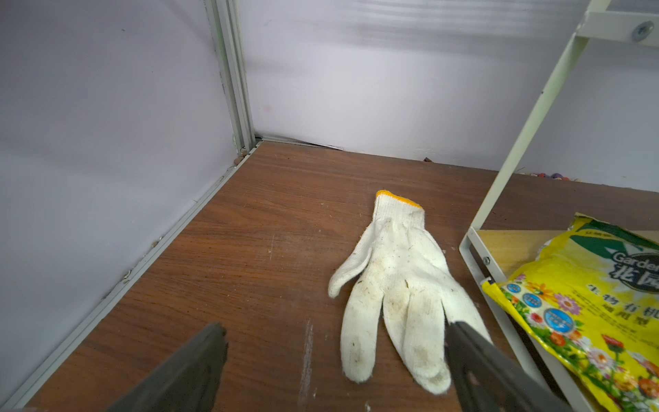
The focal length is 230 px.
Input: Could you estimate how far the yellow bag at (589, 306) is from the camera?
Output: Looks like 0.157 m.
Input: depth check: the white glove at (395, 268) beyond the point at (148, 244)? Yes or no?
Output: no
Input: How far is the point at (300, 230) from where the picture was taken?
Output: I'd say 0.283 m.
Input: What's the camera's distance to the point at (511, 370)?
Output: Close to 0.064 m.
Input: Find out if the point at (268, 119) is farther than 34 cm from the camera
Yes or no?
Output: yes
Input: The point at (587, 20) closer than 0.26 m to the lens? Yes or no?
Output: yes
